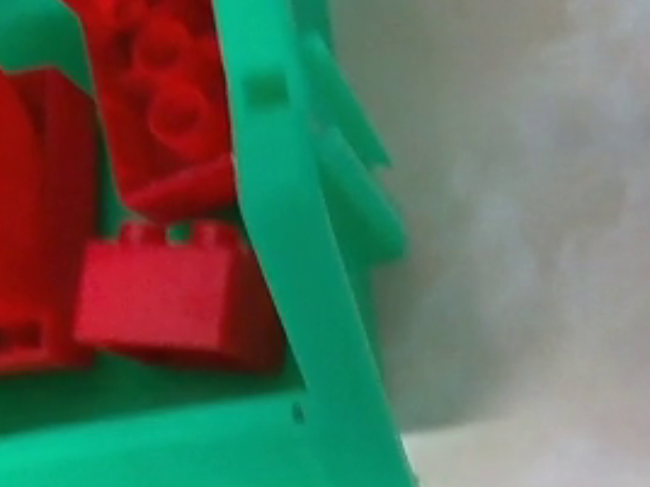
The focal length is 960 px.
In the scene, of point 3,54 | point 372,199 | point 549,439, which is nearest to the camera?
point 372,199

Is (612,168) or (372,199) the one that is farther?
(612,168)

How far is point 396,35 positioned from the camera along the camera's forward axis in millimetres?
216

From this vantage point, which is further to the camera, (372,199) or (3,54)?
(3,54)

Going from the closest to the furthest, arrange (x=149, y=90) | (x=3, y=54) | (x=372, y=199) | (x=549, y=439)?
(x=372, y=199) → (x=549, y=439) → (x=149, y=90) → (x=3, y=54)

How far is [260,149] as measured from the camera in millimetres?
128

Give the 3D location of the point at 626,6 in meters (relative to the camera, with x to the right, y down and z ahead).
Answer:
(0.064, -0.050, 0.201)

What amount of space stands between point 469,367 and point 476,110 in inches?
2.18

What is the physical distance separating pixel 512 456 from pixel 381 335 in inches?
1.44

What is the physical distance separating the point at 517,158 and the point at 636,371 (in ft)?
0.165

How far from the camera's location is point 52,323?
19.3 centimetres

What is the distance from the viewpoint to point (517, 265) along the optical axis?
19.3cm

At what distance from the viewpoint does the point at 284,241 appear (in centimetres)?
13.0

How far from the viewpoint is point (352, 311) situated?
0.448ft

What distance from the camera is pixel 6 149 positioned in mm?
188

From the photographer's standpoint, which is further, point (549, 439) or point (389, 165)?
point (389, 165)

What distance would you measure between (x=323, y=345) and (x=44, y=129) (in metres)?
0.096

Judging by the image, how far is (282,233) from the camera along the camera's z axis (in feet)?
0.425

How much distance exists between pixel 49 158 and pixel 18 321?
0.035 metres

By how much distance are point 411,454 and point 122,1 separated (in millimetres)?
108

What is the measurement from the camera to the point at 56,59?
0.241 meters

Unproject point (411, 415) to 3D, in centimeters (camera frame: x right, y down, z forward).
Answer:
(1.8, 3.5, 19.1)

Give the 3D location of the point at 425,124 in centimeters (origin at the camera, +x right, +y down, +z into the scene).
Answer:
(2.2, -2.6, 20.8)
